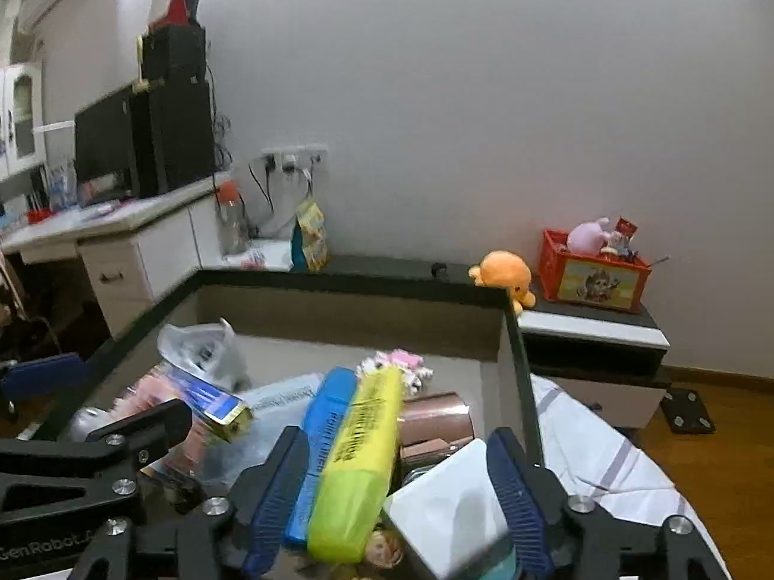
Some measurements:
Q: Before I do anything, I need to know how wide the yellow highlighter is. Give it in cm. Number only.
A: 2.3
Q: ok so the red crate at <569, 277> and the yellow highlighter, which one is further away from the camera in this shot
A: red crate
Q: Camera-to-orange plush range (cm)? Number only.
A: 91.2
